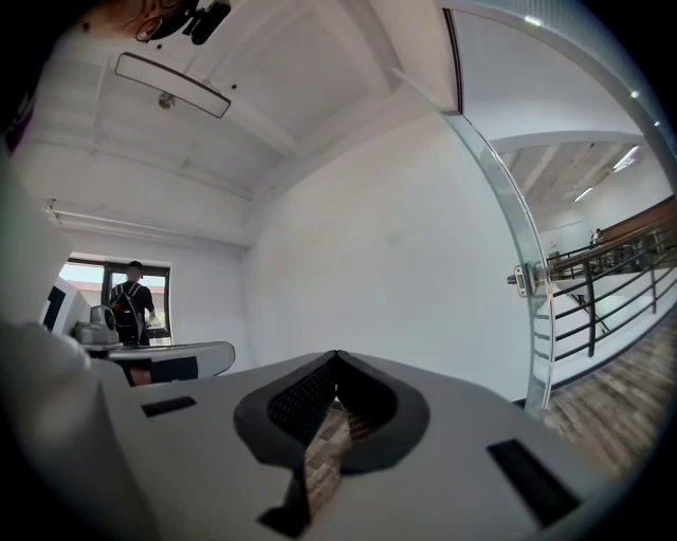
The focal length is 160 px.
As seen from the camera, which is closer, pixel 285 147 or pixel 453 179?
pixel 453 179

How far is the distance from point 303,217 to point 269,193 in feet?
3.55

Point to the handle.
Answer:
(519, 278)

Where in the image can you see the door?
(501, 199)

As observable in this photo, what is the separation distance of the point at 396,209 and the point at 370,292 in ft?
2.22

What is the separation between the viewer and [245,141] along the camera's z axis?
1.70 meters

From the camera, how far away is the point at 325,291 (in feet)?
4.72

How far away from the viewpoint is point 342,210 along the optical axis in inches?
55.60

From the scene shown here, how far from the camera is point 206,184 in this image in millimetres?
1934

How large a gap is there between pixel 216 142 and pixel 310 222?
189.5cm

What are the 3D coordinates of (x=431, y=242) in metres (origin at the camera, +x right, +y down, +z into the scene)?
(0.647, -0.195, 1.017)

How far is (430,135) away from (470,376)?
6.263ft

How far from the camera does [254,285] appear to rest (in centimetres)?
205.3

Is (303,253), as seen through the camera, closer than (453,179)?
No

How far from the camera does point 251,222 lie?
226.5 cm

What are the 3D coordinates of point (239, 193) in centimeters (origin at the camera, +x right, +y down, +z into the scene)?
(-173.8, -134.8, 238.9)

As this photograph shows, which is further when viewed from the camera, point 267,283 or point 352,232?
point 267,283

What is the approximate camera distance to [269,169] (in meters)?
2.31

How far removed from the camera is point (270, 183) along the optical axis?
90.30 inches
